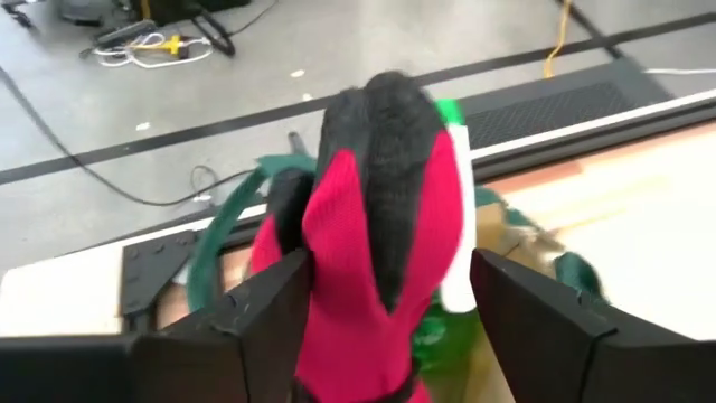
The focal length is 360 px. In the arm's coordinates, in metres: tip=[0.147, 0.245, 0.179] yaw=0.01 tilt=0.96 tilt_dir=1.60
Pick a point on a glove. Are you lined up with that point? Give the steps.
Glove: pixel (375, 246)
Going straight down, the gripper lands at: (394, 267)
Error right in the image: about -0.005 m
Error up in the image: about 0.002 m
Image right, in the arm's axes = (cos(yaw), sin(yaw)) = (cos(0.01), sin(0.01)) = (1.000, 0.010)
Image up, in the arm's axes = (-sin(yaw), cos(yaw)) = (-0.010, 1.000)
Move = error right * image right + error up * image up = -0.005 * (1.000, 0.010) + 0.002 * (-0.010, 1.000) = (-0.005, 0.002) m
New position = tip + move = (0.147, 0.245) + (-0.005, 0.002) = (0.142, 0.247) m
Distance to move = sqrt((-0.005)^2 + 0.002^2) = 0.005 m
Lined up (within 0.02 m)? 0.005 < 0.02, so yes
